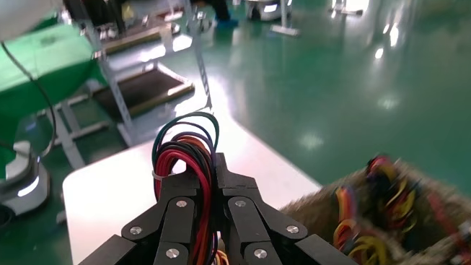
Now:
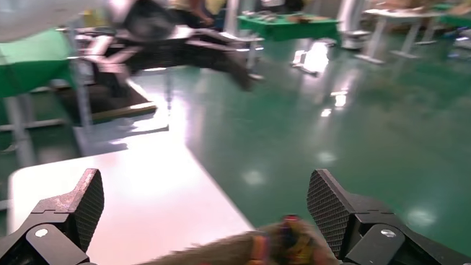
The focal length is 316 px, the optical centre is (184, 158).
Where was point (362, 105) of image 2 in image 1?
[421, 34]
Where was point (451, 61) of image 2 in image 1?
out of view
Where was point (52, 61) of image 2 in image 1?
[79, 64]
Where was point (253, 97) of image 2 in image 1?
[294, 55]
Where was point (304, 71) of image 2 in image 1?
[345, 13]
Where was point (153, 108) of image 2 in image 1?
[190, 89]
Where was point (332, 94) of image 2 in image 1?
[384, 30]
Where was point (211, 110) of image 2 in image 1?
[251, 79]
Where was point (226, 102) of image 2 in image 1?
[265, 67]
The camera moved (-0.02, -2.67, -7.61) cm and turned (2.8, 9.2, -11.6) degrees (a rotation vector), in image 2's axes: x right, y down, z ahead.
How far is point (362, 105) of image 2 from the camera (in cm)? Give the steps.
Match in image 1: (421, 34)
Lens distortion: small
With the camera's turn undone = (421, 34) rotated by (-2.8, -9.2, 11.6) degrees = (363, 102)
Shift in y = 102 − 105 = -3 px, too small to triangulate
Estimated depth ≈ 328.0 cm
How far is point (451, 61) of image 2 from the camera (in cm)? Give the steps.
Match in image 1: out of view, so can't triangulate
Estimated depth ≈ 505.0 cm
